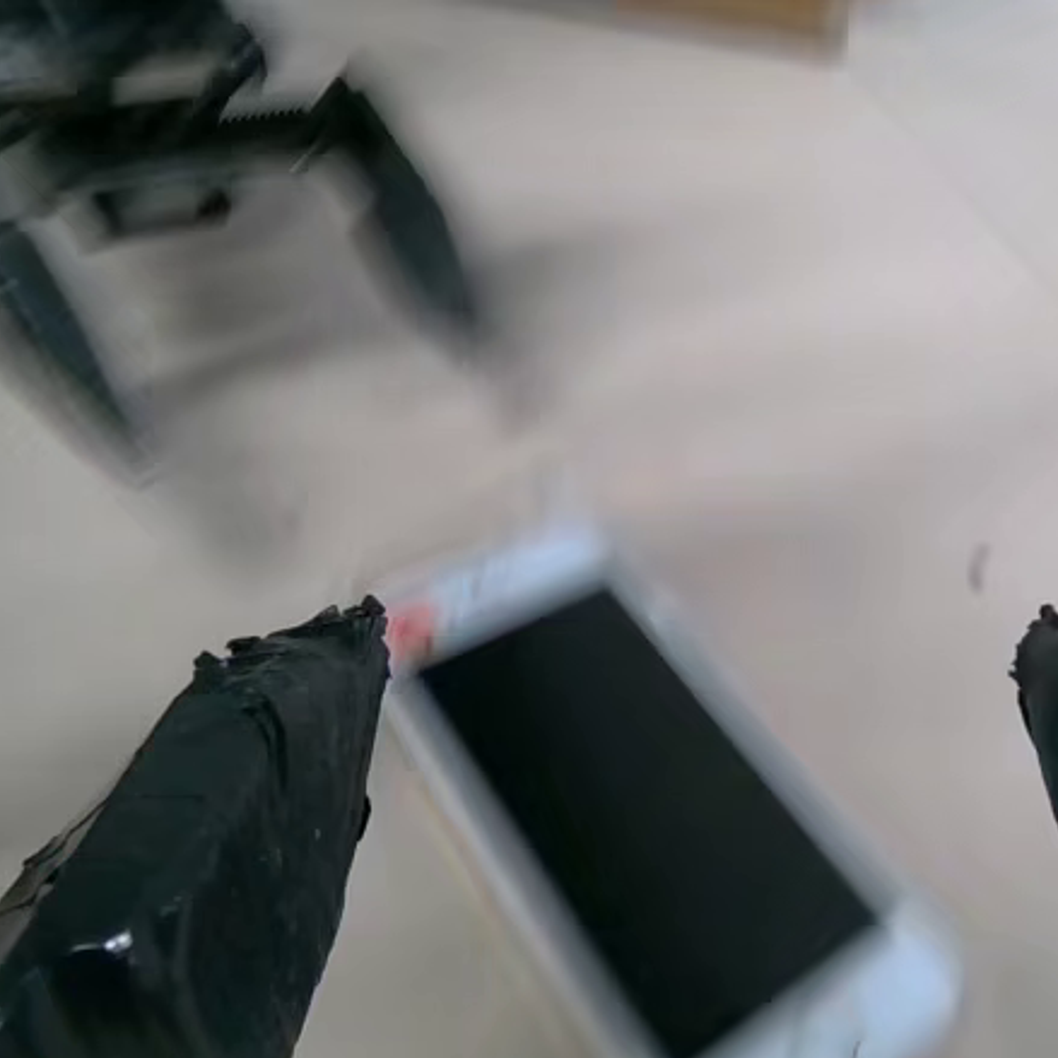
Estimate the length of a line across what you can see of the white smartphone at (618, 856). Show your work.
Real size ≈ 6.0 cm
Edge pixels: (513, 920), (786, 757)
Apparent size = √((786 - 513)² + (920 - 757)²) = 318 px
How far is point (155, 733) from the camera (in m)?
0.07
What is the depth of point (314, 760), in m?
0.08
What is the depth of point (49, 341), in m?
0.18
